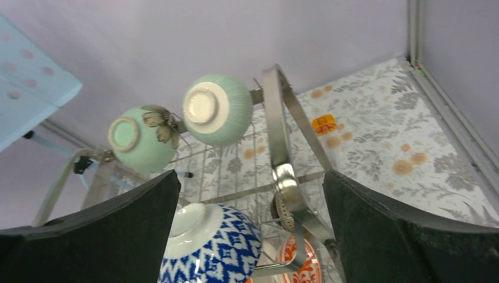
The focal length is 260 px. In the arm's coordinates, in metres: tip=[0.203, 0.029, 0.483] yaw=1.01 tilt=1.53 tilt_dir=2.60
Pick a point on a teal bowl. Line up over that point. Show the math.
Teal bowl: at (217, 107)
Going straight down, the gripper lands: below the picture
Offset right in the picture ~ -0.088 m
Offset up in the picture ~ 0.165 m
Picture right, in the arm's axes = (cos(yaw), sin(yaw)) = (cos(1.01), sin(1.01)) = (0.532, 0.847)
Picture up, in the arm's axes = (-sin(yaw), cos(yaw)) = (-0.847, 0.532)
Move = offset right * picture right + offset up * picture up = -0.088 * (0.532, 0.847) + 0.165 * (-0.847, 0.532) = (-0.187, 0.013) m
Target = tip + move = (0.203, 0.029) + (-0.187, 0.013) = (0.016, 0.042) m
Distance to move = sqrt((-0.187)**2 + 0.013**2) = 0.187 m
Lined up already (within 0.02 m)? 0.187 >= 0.02, so no
